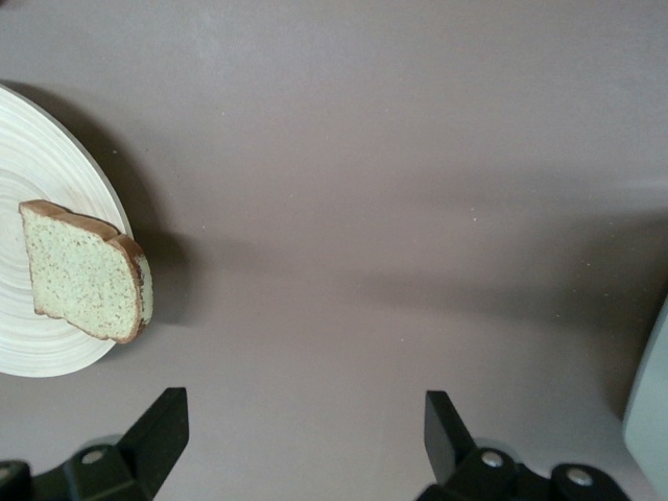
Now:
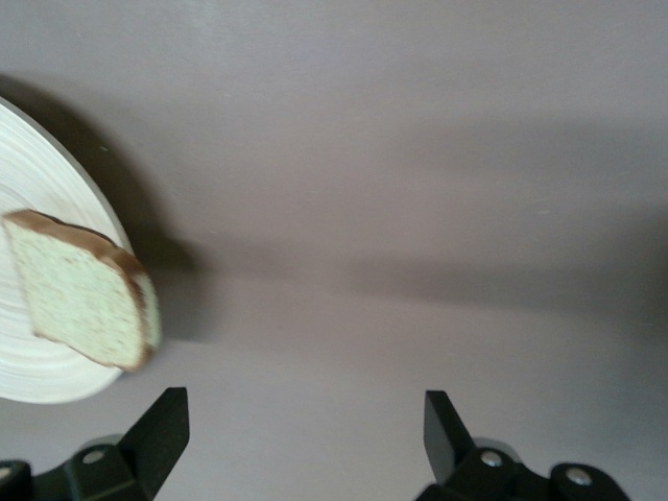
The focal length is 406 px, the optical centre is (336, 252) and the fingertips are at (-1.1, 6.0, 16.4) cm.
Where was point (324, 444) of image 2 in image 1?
[292, 424]
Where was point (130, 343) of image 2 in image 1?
[126, 317]
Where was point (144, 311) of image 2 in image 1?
[141, 287]
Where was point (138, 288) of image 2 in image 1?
[137, 267]
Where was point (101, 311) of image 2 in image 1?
[102, 288]
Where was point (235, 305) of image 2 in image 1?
[219, 293]
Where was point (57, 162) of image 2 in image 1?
[77, 159]
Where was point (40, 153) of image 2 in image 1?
[62, 152]
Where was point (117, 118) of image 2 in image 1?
[129, 127]
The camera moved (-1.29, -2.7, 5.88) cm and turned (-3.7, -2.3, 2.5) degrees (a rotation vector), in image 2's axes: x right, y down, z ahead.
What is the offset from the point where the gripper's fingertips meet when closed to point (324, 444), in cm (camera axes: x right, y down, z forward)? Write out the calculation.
Same point in image 1: (292, 424)
Lens distortion: small
Corrected for the turn = (292, 424) rotated by (3.7, 2.3, -2.5) degrees = (316, 395)
Shift in y = 395 - 444 = -49 px
Pixels from centre = 395 - 252 = 143 px
Depth = (focal length * move down - pixels from centre * move ahead) / shift = (406 * (-2.7) - 143 * 5.88) / (-49) = (-1096.2 - 840.84) / (-49) = -1937.04 / (-49) = 39.5 cm
Right of the camera ~ -1.2 cm
Down from the camera ~ 18.9 cm
From the fingertips = (right, down, depth) - fingertips = (-1.2, 18.9, 39.5) - (-1.1, 6.0, 16.4) = (-0.1, 12.9, 23.1) cm
Is that point where the fingertips would close? no
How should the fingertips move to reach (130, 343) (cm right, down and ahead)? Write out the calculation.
Same point in image 1: (126, 317)
Lens distortion: small
Corrected for the turn = (126, 317) rotated by (3.7, 2.3, -2.5) degrees = (150, 298)
Shift in y = 298 - 343 = -45 px
Pixels from centre = 298 - 252 = 46 px
Depth = (focal length * move down - pixels from centre * move ahead) / shift = (406 * (-2.7) - 46 * 5.88) / (-45) = (-1096.2 - 270.48) / (-45) = -1366.68 / (-45) = 30.4 cm
Right of the camera ~ -15.6 cm
Down from the camera ~ 6.9 cm
From the fingertips = (right, down, depth) - fingertips = (-15.6, 6.9, 30.4) - (-1.1, 6.0, 16.4) = (-14.5, 0.9, 14.0) cm
Is that point where the fingertips would close? no
